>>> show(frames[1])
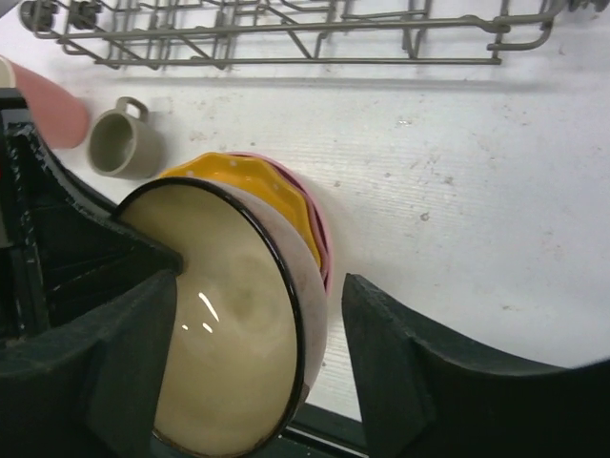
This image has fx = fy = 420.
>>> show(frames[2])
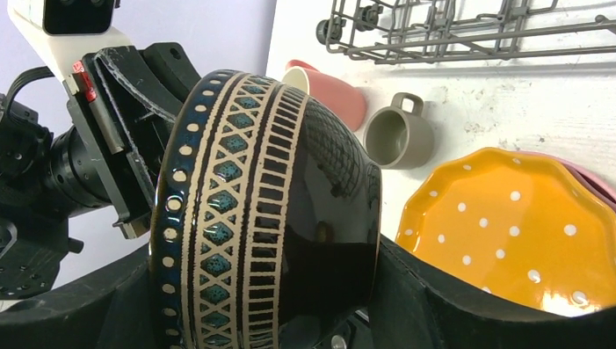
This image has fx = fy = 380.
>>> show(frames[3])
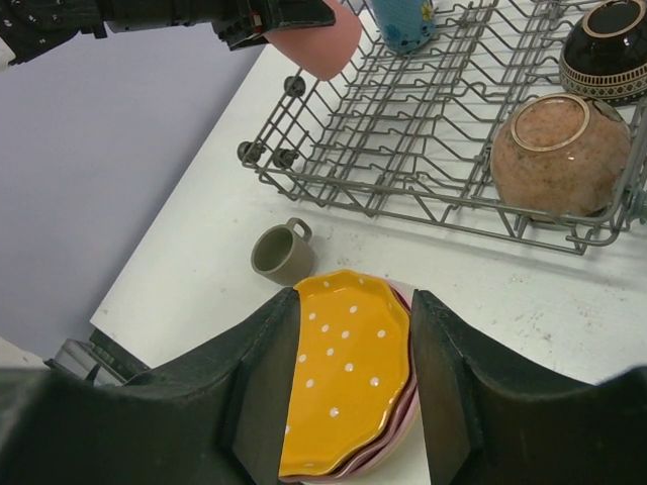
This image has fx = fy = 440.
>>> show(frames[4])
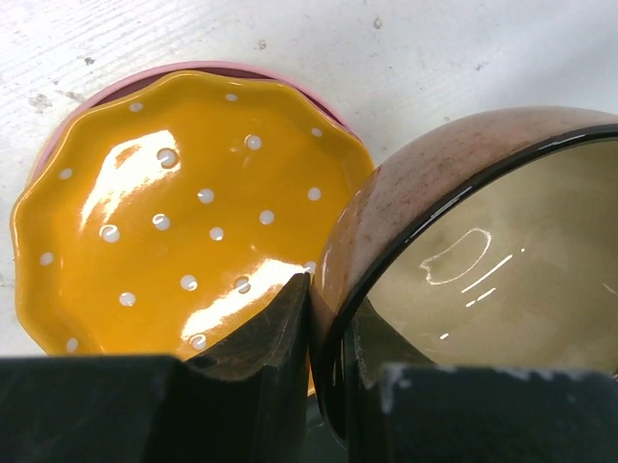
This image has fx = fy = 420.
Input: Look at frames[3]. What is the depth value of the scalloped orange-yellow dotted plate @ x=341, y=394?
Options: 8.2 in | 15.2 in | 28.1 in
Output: 15.2 in
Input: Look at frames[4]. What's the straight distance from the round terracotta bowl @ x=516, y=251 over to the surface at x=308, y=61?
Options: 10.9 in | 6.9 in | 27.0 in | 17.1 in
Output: 6.9 in
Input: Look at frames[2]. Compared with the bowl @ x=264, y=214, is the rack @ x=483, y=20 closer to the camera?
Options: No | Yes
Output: No
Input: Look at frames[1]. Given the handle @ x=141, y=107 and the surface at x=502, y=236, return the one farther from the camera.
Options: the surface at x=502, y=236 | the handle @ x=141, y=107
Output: the handle @ x=141, y=107
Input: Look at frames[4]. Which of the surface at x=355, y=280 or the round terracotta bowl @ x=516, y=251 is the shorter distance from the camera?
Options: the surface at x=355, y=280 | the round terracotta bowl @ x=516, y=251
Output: the surface at x=355, y=280
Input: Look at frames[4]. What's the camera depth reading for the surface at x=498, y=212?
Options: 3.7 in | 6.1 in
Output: 6.1 in
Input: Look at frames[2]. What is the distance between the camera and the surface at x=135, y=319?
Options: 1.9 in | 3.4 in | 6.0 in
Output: 3.4 in
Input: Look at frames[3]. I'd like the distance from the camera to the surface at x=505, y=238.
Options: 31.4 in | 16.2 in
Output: 16.2 in
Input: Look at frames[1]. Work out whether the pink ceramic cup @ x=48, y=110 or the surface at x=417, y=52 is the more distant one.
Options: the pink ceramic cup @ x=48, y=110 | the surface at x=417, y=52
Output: the pink ceramic cup @ x=48, y=110
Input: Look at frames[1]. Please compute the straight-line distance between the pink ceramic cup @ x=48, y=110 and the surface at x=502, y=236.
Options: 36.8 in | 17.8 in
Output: 17.8 in
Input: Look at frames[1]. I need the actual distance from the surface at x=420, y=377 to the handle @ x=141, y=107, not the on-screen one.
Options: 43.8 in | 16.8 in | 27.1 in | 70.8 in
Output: 16.8 in
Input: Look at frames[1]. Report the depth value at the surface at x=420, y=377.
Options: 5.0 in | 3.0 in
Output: 3.0 in
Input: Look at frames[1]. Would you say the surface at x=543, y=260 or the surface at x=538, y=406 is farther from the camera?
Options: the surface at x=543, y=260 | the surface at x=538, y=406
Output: the surface at x=543, y=260
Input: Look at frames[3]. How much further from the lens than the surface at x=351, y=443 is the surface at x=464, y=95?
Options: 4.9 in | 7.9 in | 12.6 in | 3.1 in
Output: 7.9 in
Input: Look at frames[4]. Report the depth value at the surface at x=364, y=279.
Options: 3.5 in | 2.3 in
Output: 3.5 in
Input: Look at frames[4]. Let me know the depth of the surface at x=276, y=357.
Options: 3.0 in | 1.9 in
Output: 3.0 in
